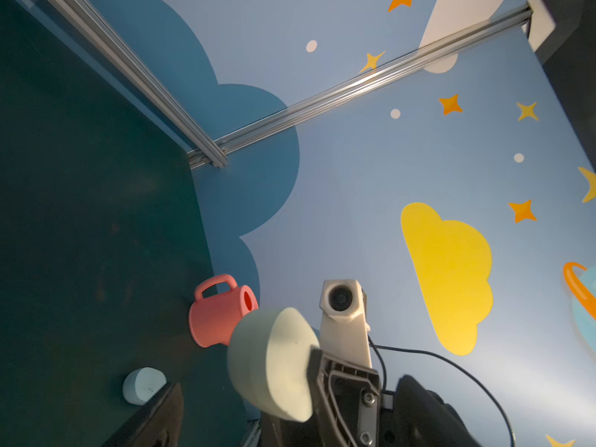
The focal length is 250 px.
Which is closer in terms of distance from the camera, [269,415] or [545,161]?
[269,415]

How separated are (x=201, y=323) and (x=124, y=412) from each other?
170 mm

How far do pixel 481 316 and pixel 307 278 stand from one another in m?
0.389

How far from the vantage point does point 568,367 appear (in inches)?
20.44

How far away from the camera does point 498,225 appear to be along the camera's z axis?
22.93 inches

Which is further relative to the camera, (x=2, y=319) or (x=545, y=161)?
(x=545, y=161)

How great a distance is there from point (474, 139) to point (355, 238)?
347 mm

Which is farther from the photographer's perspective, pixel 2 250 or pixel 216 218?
pixel 216 218

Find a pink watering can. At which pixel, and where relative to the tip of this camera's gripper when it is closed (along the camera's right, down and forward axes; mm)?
[218, 309], offset (-144, 92, 355)

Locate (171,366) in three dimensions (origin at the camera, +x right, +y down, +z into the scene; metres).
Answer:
(-0.210, 0.221, 0.389)

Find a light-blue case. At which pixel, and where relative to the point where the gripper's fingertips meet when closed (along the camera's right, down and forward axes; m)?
[142, 384], offset (-0.195, 0.136, 0.208)

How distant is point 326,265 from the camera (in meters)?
0.617

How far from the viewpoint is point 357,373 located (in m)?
0.174

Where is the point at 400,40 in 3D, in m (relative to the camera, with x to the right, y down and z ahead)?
(0.233, -0.389, 0.619)

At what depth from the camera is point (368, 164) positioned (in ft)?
2.115

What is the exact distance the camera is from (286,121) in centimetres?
68.0

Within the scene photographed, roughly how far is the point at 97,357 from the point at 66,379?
0.125 feet

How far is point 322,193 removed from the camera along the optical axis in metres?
0.649

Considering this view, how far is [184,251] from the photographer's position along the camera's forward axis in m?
0.527
